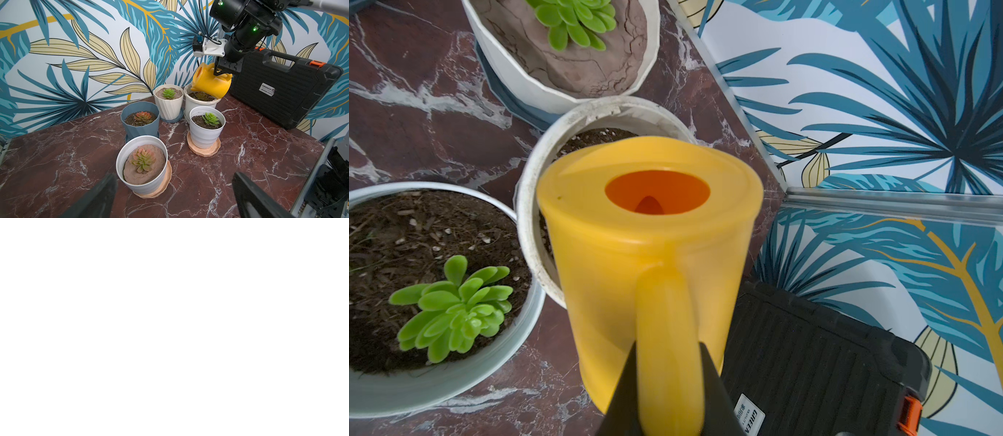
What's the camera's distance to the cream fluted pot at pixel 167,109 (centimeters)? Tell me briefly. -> Approximately 53.9 centimetres.
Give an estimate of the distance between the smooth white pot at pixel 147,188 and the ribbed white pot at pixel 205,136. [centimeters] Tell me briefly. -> approx 23.2 centimetres
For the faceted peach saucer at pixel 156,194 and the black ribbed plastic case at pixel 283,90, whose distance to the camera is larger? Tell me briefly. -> I think the black ribbed plastic case.
